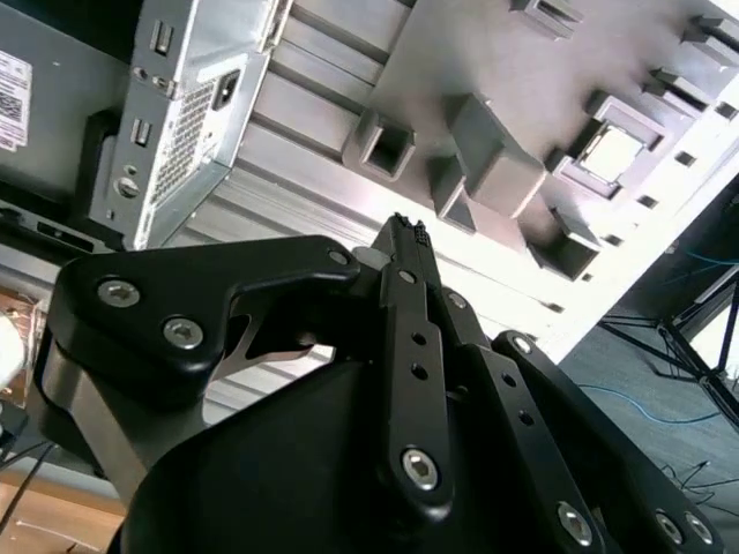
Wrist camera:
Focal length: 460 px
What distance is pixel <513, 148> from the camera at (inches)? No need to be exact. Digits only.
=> 8
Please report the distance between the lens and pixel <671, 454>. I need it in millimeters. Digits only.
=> 1807
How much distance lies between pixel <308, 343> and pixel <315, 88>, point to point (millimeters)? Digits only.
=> 269
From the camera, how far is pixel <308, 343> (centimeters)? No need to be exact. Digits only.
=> 11
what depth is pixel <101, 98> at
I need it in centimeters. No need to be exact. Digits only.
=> 19
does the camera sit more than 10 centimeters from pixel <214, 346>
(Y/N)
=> N
